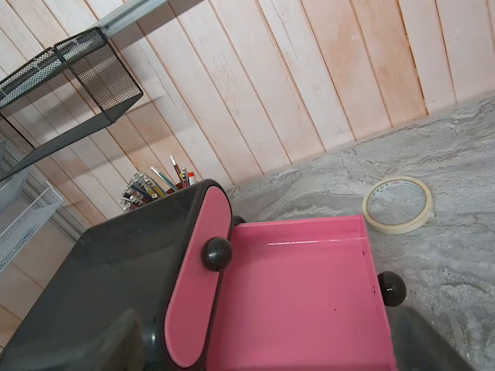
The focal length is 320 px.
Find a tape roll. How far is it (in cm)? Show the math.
Position in the image: (386, 228)
Endpoints: (362, 212), (431, 198)
Size in pixels = √((431 - 362)² + (212 - 198)²) = 70 px
Real size ≈ 9.5 cm
Distance from the camera = focal length × real size / size in pixels = 320 × 9.5 / 70 = 43.4 cm
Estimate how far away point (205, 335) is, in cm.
27.6
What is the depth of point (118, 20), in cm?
55.6
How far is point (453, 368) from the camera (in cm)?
6.7
